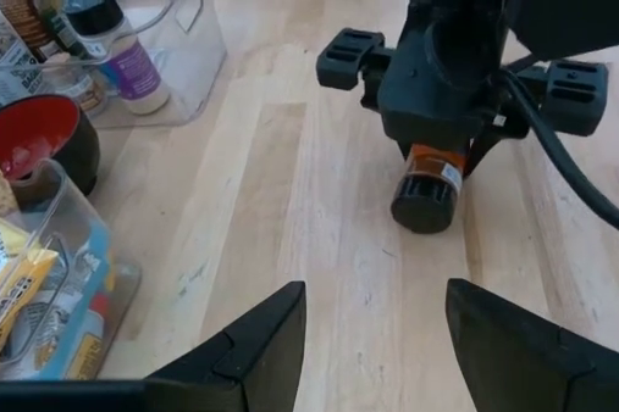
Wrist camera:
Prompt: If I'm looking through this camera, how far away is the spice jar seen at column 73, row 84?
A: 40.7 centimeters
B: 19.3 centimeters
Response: A

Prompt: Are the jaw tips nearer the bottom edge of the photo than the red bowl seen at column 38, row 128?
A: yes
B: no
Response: A

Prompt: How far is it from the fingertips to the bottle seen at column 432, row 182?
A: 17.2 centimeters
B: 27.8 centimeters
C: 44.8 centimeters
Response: A

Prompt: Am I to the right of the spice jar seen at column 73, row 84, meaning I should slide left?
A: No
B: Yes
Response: B

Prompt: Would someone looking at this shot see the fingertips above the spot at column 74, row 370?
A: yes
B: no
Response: A

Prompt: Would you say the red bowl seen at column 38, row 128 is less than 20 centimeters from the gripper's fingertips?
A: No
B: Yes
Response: A

